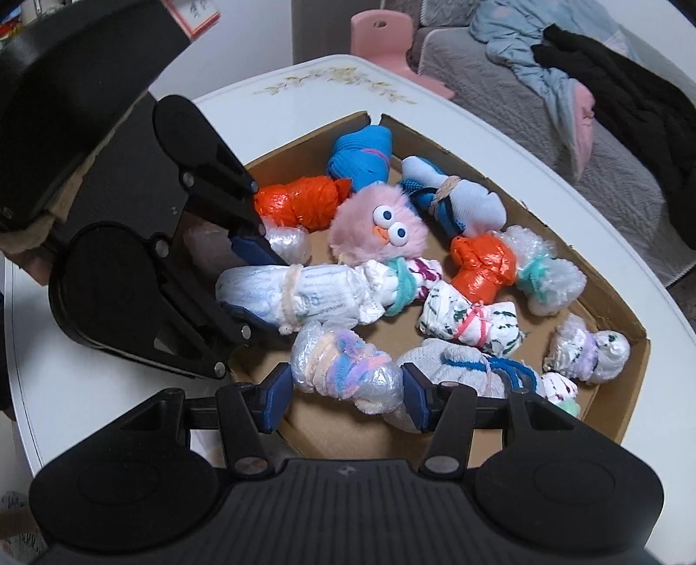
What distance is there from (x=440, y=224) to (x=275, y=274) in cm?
13.2

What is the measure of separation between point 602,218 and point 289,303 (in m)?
0.375

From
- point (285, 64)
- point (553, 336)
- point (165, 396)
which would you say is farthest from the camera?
point (285, 64)

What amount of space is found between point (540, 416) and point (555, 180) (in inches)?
14.02

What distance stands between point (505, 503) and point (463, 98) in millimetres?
1150

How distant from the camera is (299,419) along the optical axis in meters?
0.182

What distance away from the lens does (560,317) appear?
0.216m

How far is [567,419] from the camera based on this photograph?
0.067 metres

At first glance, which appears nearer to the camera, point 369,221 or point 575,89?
point 369,221

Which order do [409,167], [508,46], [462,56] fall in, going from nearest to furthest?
[409,167] < [508,46] < [462,56]

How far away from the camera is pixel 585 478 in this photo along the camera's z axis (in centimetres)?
4.3

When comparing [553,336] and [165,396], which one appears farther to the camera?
[553,336]

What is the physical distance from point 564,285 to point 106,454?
0.245 metres

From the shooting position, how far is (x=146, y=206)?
0.108 m

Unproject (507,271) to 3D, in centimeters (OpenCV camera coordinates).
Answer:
(10.9, -1.7, 19.9)

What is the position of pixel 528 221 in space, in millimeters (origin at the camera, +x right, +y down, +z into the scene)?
(144, -59, 222)

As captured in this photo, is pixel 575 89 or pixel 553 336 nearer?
pixel 553 336

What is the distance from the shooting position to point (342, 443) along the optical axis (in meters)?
0.177

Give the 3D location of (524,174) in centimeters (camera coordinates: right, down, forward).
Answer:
(20.7, -14.2, 31.4)

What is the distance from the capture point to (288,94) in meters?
0.370

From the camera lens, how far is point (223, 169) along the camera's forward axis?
0.514 ft

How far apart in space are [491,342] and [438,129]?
0.279 metres

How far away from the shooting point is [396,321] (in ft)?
0.704
